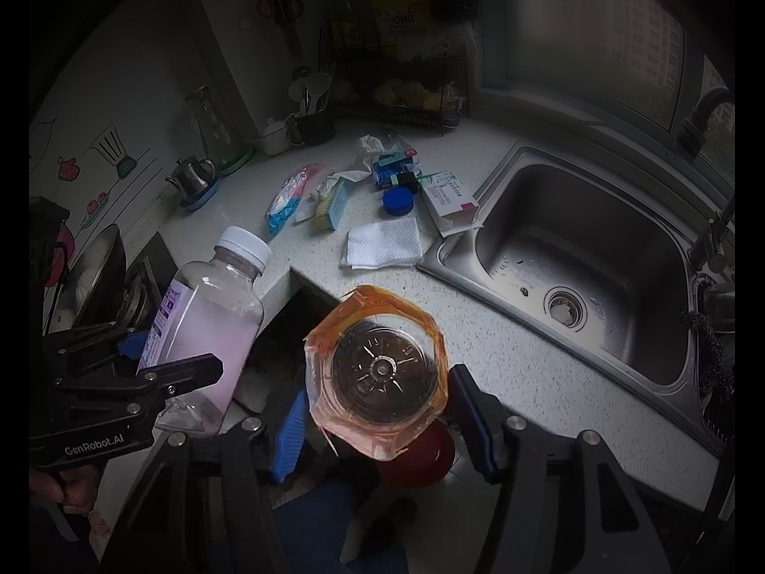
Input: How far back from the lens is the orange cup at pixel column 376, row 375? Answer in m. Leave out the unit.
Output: 0.091
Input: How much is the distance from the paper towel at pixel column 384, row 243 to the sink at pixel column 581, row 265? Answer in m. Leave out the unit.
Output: 0.491
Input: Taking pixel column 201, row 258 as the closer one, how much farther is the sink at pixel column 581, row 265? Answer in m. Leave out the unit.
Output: 0.078
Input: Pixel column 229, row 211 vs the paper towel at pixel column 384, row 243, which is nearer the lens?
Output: paper towel at pixel column 384, row 243
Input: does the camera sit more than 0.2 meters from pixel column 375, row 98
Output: yes
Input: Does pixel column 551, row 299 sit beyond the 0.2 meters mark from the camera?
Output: yes
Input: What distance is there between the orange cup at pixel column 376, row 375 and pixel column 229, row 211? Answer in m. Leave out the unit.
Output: 0.568
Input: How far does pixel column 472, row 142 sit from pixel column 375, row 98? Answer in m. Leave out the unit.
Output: 0.243
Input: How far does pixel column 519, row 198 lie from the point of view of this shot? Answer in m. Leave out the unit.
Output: 0.478
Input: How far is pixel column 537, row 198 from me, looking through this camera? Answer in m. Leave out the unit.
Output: 0.489
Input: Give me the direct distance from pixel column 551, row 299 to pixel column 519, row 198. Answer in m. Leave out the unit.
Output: 0.225
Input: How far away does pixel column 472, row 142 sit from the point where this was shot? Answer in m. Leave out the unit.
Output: 0.477
